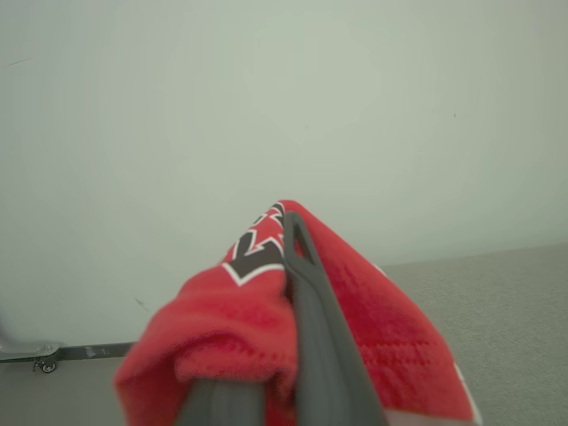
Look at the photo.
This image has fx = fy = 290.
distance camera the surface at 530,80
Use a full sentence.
Seen from the camera, the surface at 530,80 lies at a depth of 660 mm.
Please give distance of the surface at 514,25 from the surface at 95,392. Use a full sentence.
Going straight from the surface at 514,25 to the surface at 95,392 covers 1327 mm.
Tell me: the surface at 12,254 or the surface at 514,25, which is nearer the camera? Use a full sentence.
Checking the surface at 12,254 against the surface at 514,25, the one with less depth is the surface at 514,25.
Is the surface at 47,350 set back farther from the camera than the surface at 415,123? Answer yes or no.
yes
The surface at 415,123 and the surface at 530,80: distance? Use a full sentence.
The estimated distance from the surface at 530,80 to the surface at 415,123 is 247 mm.
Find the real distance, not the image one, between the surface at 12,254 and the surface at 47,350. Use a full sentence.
Going straight from the surface at 12,254 to the surface at 47,350 covers 312 mm.
